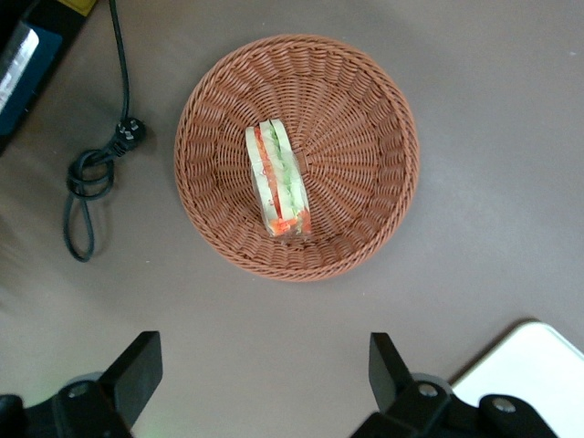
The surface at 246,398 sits 0.559 m from the camera.
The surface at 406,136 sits 0.405 m from the camera.
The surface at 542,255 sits 0.481 m from the camera.
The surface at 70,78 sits 0.472 m from the camera.
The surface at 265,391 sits 0.554 m from the camera.
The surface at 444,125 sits 0.454 m from the camera.
